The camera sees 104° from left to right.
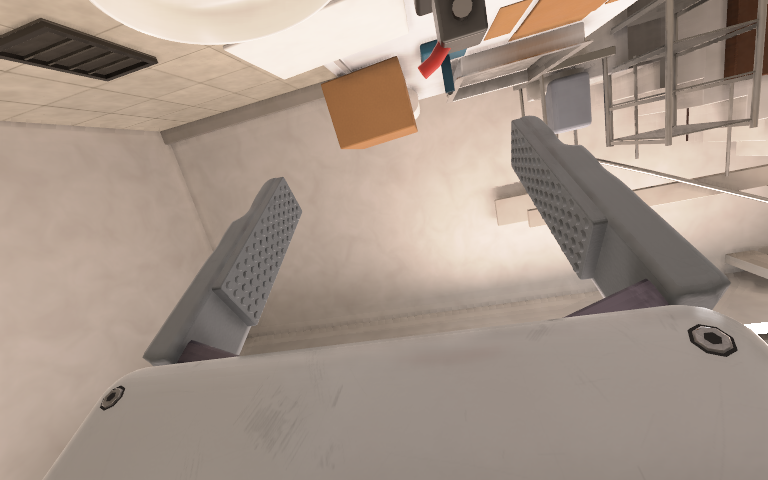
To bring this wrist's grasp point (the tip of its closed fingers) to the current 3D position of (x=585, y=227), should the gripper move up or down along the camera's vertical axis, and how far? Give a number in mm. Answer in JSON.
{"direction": "down", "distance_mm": 29}

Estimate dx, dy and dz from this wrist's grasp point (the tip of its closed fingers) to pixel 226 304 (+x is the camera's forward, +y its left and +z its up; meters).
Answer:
(-0.043, 0.057, -0.054)

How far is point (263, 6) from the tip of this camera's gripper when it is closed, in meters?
0.373

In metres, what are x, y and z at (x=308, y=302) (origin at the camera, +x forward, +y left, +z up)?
(4.827, 1.208, -1.000)

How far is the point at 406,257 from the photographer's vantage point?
14.373 feet

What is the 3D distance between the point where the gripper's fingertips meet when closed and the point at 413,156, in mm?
3989

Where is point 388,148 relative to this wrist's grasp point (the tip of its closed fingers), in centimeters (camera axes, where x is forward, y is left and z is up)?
(383.9, -5.4, 117.5)

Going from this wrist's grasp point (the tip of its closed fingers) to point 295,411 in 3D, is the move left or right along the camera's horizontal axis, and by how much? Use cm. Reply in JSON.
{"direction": "left", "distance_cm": 1.8}

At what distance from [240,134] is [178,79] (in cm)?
151.1

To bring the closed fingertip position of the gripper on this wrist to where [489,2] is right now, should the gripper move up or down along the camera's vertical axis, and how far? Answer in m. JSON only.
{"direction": "up", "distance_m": 0.442}

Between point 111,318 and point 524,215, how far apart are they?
16.043ft

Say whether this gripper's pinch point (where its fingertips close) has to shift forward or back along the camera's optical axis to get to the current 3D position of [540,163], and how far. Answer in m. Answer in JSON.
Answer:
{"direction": "back", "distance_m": 0.042}

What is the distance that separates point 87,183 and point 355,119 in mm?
3940

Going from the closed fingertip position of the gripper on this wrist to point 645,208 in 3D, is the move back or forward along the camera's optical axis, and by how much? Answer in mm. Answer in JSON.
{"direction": "back", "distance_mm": 71}

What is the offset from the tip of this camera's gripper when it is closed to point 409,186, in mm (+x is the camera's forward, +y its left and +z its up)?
(3943, -340, 692)

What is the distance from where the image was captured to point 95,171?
3.342m

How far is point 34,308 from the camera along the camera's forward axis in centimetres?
265.7

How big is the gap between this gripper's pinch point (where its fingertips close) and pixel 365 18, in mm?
517

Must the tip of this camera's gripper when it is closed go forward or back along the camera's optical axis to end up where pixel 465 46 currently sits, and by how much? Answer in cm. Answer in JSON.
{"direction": "forward", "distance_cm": 27.9}

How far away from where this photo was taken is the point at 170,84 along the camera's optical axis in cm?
276.5
